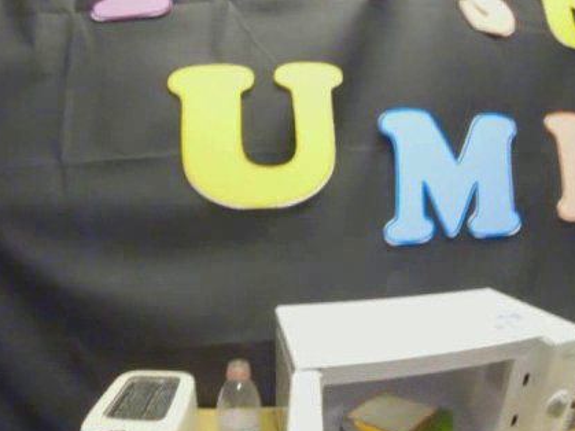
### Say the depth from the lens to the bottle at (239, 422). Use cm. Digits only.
54.2

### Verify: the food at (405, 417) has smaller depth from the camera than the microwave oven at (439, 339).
no

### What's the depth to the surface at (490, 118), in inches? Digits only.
36.9

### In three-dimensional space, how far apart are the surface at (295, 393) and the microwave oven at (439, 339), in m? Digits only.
0.228

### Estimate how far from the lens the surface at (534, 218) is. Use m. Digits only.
0.949

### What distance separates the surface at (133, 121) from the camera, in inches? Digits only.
31.1

